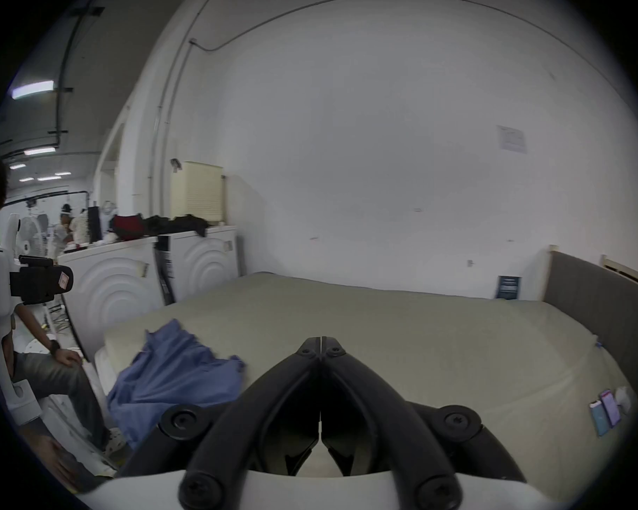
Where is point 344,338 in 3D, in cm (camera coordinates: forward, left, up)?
(65.0, -9.0, -28.9)

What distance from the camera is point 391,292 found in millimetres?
1079

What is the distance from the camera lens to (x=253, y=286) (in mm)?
1146

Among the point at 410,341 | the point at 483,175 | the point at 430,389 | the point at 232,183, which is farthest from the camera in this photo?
the point at 232,183

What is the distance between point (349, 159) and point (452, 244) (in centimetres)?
80.5

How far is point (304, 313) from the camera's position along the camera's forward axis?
32.82 inches

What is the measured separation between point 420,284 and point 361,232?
0.483m

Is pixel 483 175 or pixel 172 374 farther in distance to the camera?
pixel 483 175

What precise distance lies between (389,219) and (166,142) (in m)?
2.164

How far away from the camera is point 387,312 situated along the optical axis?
0.840 meters

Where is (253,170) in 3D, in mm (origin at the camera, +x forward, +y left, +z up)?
(1415, 511, 663)

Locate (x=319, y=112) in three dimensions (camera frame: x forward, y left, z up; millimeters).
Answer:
(1142, -2, 980)

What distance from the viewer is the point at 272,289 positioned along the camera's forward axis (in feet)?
3.651

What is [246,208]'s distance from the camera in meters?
1.498

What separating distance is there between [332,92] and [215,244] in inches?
52.19

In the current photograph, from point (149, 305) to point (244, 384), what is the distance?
80.1cm

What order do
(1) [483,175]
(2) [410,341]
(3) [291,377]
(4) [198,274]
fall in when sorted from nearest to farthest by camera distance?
(3) [291,377] → (2) [410,341] → (1) [483,175] → (4) [198,274]

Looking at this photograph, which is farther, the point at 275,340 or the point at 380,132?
the point at 380,132

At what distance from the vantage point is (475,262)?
0.938 metres

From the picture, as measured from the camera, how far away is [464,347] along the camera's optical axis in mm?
514

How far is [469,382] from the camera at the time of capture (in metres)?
0.363

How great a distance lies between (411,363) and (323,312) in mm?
445

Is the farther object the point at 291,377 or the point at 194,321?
the point at 194,321
